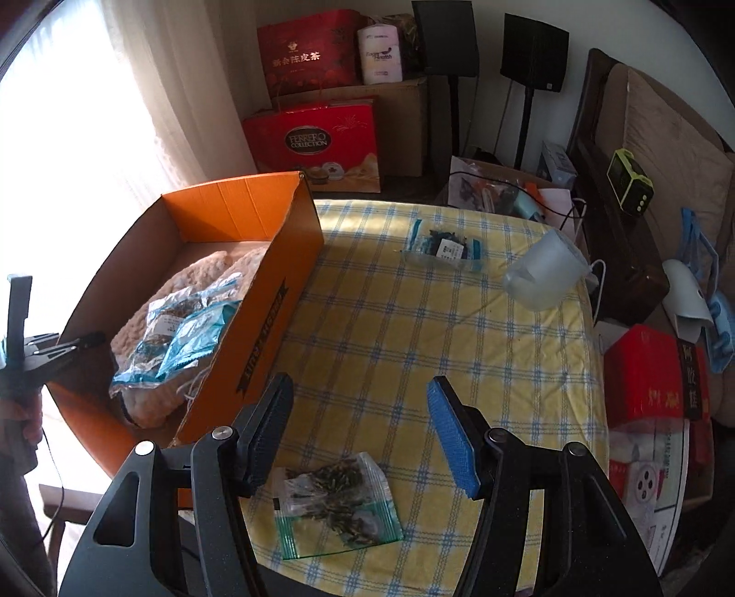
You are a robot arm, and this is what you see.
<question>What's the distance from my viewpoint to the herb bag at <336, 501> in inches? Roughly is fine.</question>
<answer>7 inches</answer>
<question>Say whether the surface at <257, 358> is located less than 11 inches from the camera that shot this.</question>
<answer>Yes</answer>
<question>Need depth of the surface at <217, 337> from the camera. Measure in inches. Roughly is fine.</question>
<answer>6 inches</answer>
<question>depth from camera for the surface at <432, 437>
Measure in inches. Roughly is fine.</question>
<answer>8 inches</answer>
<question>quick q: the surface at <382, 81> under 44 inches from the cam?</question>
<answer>Yes</answer>
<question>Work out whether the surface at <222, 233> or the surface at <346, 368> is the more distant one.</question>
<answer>The surface at <222, 233></answer>
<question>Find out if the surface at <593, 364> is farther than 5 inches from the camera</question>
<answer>Yes</answer>
